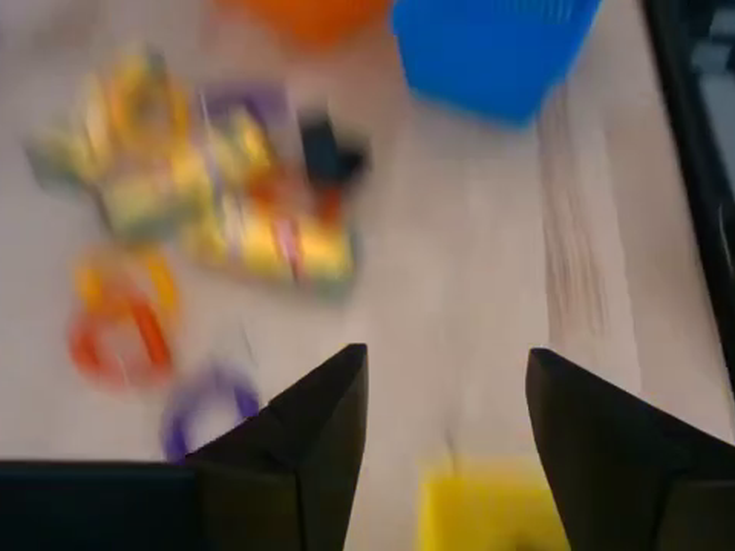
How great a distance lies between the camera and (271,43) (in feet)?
1.248

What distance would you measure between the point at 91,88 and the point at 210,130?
0.107 metres

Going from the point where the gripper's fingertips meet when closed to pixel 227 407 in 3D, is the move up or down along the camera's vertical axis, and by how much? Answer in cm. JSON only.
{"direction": "down", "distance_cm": 4.4}

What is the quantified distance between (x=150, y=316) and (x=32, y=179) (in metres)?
0.130

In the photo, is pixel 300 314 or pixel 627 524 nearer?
pixel 627 524

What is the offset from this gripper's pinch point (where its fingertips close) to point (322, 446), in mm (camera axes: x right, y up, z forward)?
(-23, -3, -41)

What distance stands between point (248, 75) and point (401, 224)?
0.552 feet

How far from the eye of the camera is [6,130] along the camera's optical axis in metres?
0.330

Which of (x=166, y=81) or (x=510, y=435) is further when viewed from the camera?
(x=166, y=81)

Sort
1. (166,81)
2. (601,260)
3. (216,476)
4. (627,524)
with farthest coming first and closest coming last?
(166,81)
(601,260)
(627,524)
(216,476)

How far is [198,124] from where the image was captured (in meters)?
0.332

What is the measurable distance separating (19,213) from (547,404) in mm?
320

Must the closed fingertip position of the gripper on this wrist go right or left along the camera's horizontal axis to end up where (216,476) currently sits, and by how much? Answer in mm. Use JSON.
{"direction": "left", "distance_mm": 29}

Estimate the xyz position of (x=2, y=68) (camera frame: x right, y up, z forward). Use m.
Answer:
(-0.260, 0.148, 0.369)

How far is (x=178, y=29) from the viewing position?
39.4 centimetres

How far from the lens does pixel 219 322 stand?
0.876 feet

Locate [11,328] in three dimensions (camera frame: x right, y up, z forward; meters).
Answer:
(-0.183, -0.027, 0.264)

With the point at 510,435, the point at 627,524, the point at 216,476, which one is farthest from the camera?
the point at 510,435

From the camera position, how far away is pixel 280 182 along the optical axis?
31.2 centimetres

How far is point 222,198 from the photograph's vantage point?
11.71 inches

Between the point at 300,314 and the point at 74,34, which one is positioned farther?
the point at 74,34

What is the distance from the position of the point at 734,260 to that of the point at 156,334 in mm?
316

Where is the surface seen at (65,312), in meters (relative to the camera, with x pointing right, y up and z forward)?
(-0.159, -0.020, 0.269)

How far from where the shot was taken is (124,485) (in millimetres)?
36

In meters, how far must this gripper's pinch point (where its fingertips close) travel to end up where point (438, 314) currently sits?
0.163

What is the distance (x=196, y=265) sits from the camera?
0.284 m

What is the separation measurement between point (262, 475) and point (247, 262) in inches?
8.91
